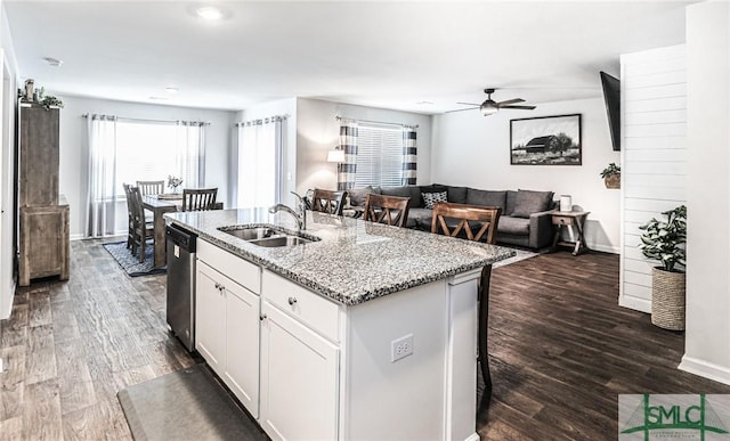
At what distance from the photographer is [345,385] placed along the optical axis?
1390 millimetres

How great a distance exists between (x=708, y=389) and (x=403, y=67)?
3651 millimetres

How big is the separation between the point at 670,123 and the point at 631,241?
105cm

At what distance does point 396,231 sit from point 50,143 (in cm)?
387

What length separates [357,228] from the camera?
268cm

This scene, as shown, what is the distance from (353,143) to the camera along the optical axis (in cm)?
722

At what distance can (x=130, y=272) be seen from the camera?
4.68 meters

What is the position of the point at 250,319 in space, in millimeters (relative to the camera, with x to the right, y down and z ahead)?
(-531, 460, 1955)

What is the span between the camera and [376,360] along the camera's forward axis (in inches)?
58.5

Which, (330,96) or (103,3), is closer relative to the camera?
(103,3)

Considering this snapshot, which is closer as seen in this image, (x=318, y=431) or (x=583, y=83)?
(x=318, y=431)

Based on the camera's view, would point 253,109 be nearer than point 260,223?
No

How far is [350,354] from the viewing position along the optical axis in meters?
1.39

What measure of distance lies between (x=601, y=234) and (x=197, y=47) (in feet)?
19.6

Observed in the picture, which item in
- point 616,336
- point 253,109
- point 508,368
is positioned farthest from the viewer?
point 253,109

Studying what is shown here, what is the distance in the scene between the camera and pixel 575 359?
2762mm

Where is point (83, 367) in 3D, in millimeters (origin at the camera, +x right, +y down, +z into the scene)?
(-1716, 898, 2576)

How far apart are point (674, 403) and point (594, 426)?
24.2 inches

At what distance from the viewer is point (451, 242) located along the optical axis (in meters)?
2.23

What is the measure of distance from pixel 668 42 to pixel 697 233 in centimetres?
182

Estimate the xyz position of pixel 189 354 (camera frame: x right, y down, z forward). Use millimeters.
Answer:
(-1146, 881, 2764)

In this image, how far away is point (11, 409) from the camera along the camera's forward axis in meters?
2.11

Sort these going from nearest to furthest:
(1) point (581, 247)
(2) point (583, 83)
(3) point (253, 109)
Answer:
(2) point (583, 83), (1) point (581, 247), (3) point (253, 109)
